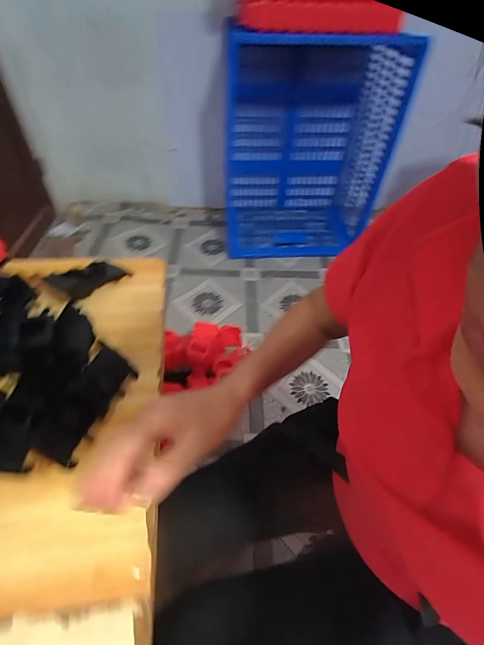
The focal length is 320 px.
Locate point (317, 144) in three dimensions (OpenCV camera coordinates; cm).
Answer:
(39.8, -93.8, 170.0)

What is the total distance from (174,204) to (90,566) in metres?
1.770

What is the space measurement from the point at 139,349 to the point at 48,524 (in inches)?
9.02

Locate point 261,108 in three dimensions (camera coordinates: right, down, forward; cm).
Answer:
(9.3, -100.7, 152.4)

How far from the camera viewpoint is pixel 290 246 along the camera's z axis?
162.6cm

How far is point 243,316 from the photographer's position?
1.294 metres

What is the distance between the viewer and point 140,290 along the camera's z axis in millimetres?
572

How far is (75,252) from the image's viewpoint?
143.7 cm

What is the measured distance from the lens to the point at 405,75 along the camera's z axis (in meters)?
1.239

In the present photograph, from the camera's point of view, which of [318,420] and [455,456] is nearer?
[455,456]

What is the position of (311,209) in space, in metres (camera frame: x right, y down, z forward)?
(0.406, -0.663, 1.892)

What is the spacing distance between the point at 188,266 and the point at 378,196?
3.059 feet

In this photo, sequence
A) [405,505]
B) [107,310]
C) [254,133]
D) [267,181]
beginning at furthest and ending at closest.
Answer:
[267,181] → [254,133] → [107,310] → [405,505]

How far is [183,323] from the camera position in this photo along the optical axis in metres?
1.256

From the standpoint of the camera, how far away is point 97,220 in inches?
64.95

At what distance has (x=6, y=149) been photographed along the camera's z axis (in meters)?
1.215

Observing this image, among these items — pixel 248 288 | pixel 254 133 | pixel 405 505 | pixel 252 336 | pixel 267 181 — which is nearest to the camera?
pixel 405 505

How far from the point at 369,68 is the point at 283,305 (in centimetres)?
114.8

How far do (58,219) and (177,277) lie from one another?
2.664ft

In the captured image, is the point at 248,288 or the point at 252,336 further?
the point at 248,288

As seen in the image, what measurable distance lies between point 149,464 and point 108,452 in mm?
161

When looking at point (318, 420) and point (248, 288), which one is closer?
point (318, 420)

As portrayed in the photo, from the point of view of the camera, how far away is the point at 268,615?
39.3cm
